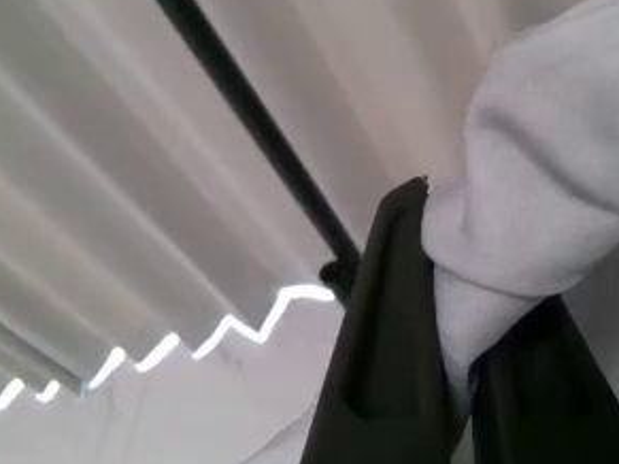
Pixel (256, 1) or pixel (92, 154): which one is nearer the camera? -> Pixel (256, 1)
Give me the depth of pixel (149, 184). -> Around 4.7 feet
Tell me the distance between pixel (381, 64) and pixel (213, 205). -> Around 1.6 feet
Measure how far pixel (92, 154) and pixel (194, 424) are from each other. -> Around 2.2 feet
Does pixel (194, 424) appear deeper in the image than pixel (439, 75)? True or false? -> True
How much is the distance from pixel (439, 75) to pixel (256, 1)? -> Around 1.1 feet
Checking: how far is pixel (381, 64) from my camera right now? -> Around 3.9 feet
